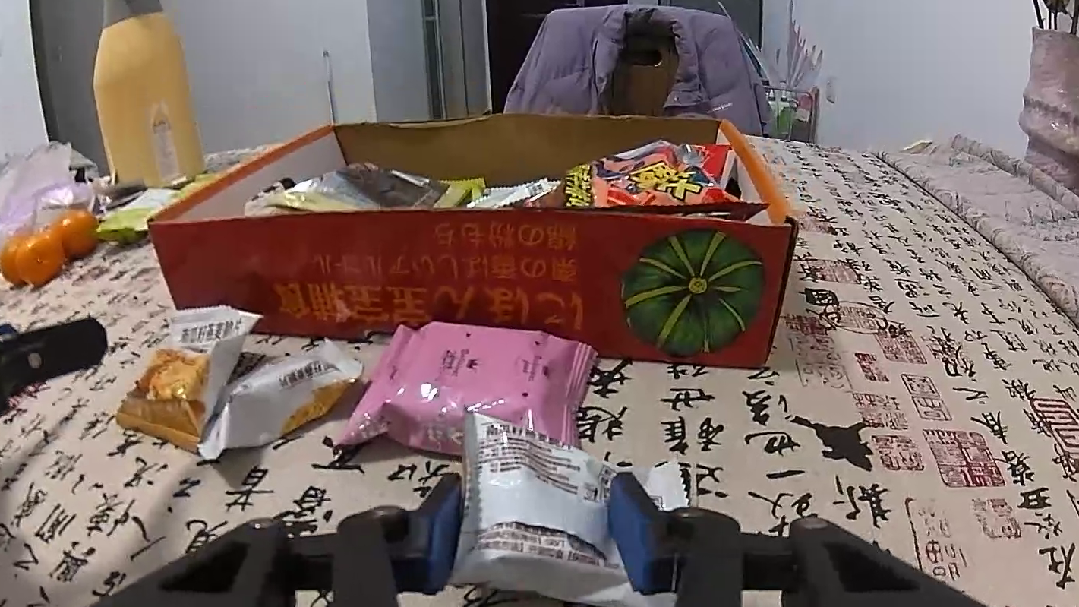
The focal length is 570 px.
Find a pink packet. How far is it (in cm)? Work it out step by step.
Position in the image: (437, 373)
Opposite edges: (370, 381), (582, 401)
Size in pixels = √((582 - 370)² + (401 - 381)²) = 213 px
True size ≈ 8.2 cm
Depth = focal length × true size / size in pixels = 570 × 8.2 / 213 = 21.9 cm
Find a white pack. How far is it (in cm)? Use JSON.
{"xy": [534, 523], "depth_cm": 12.3}
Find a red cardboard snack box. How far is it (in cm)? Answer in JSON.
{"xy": [648, 283], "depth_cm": 22.5}
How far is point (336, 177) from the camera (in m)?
0.264
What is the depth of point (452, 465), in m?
0.200
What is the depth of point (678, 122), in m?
0.387
